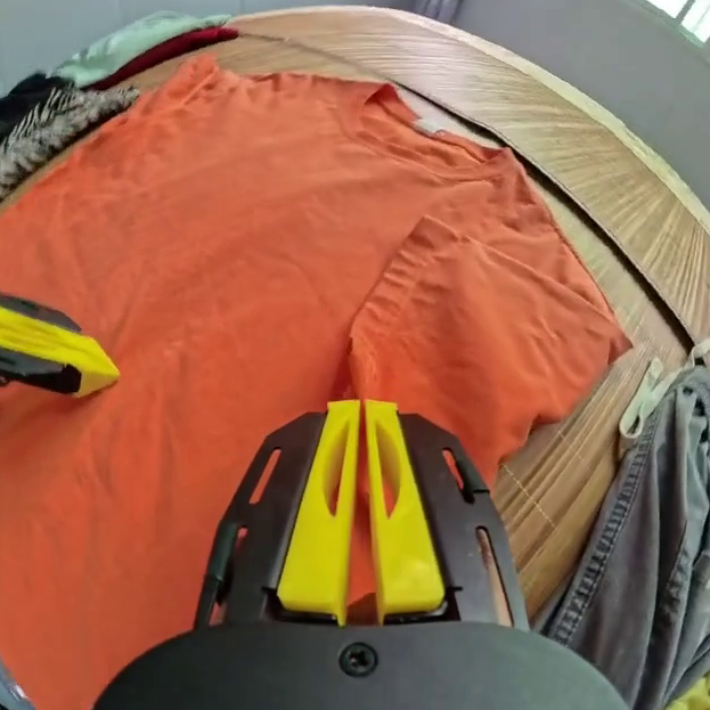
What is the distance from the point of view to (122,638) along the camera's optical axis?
0.352 feet

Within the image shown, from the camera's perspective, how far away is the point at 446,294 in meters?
0.216

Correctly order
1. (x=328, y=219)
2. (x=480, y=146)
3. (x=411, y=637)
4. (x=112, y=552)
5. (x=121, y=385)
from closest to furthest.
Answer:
(x=411, y=637), (x=112, y=552), (x=121, y=385), (x=328, y=219), (x=480, y=146)

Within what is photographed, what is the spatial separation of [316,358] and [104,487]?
6.17 inches

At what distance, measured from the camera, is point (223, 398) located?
0.180 m

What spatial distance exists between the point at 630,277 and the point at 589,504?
0.277m

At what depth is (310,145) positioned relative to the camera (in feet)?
0.957

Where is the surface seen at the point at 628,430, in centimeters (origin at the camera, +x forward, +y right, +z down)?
(19.7, 22.4, 5.0)

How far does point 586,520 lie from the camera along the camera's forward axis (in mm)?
171

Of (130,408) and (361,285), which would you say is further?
(361,285)

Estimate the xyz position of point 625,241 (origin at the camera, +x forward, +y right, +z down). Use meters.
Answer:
(0.309, 0.336, -0.163)

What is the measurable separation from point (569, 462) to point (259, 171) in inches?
13.85

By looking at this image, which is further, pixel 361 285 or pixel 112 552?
pixel 361 285

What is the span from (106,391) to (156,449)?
0.187 feet

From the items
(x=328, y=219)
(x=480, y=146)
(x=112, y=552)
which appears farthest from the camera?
(x=480, y=146)

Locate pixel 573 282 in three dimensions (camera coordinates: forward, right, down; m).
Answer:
(0.253, 0.199, -0.076)

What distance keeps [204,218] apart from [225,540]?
250 mm

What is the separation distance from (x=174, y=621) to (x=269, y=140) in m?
0.407

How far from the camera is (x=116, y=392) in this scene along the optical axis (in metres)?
0.172

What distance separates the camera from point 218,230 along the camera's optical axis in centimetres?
23.0

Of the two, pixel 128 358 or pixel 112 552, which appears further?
pixel 128 358

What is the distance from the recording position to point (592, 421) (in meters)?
0.206

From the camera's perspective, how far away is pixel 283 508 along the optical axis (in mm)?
72
